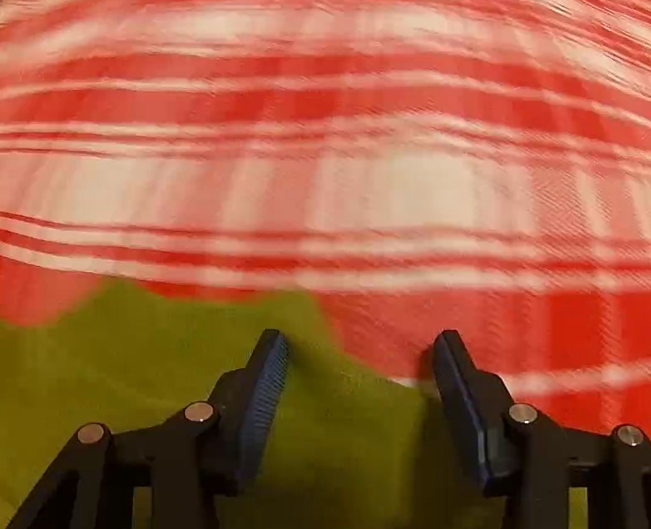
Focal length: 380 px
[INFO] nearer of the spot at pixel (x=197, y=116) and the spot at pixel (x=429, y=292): the spot at pixel (x=429, y=292)
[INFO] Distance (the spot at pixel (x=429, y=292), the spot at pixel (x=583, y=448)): 8 centimetres
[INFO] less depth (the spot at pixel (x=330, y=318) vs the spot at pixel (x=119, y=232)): the spot at pixel (x=330, y=318)
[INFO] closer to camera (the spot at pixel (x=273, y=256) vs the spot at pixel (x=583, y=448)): the spot at pixel (x=583, y=448)
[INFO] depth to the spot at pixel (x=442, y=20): 24 centimetres
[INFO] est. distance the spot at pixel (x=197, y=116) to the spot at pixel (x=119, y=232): 8 centimetres
